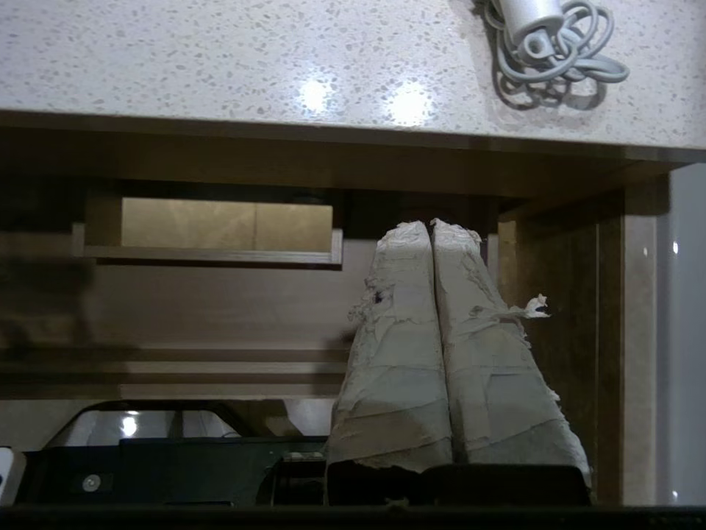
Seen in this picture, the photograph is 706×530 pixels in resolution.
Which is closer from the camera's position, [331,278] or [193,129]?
[193,129]

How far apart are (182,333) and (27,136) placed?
0.512m

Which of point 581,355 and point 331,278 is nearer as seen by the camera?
point 581,355

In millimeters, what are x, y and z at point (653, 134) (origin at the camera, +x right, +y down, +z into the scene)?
(224, -98, 335)

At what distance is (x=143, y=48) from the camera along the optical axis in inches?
12.38

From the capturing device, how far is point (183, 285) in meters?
0.849

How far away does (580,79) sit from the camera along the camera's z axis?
12.85 inches

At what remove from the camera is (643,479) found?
57.6cm

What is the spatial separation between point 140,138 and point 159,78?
0.085 metres

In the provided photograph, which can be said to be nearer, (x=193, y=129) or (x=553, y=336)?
(x=193, y=129)

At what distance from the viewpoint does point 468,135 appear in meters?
0.328

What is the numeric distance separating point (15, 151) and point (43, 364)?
1.431 ft

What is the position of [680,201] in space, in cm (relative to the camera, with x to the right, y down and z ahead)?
(41.8, -8.1, 57.0)

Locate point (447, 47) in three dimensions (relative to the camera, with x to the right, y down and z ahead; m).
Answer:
(0.066, -0.152, 0.326)

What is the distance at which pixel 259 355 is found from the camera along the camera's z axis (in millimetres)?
829

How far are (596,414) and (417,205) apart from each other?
1.462ft

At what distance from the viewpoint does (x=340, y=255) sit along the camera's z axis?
74.2 centimetres

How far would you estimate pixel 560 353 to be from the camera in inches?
29.50

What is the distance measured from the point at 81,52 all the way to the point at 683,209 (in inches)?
25.62

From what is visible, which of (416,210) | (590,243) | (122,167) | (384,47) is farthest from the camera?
(416,210)

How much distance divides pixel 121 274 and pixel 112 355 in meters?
0.138

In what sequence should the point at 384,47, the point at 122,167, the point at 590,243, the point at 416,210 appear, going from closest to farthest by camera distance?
the point at 384,47, the point at 122,167, the point at 590,243, the point at 416,210

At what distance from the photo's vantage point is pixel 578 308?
69.8 cm
